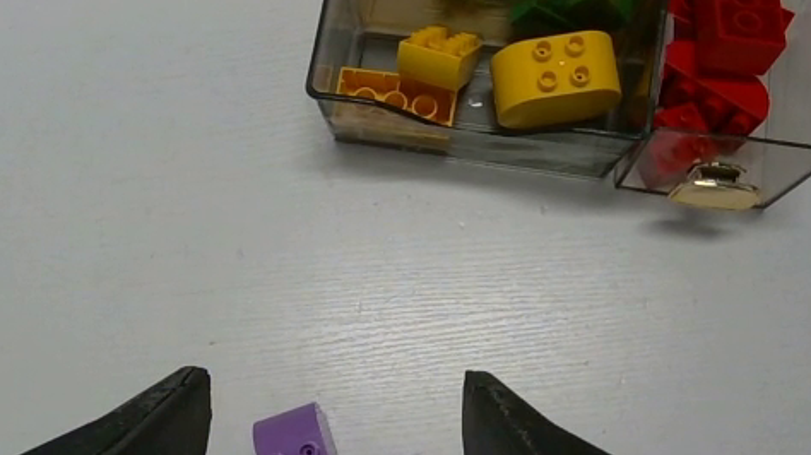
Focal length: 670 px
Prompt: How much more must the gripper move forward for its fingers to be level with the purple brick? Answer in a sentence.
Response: The purple brick lies ahead of the gripper tips, along the gripper axis, by 62 mm.

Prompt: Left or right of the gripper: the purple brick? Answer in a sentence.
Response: To center on the purple brick, the arm must translate left.

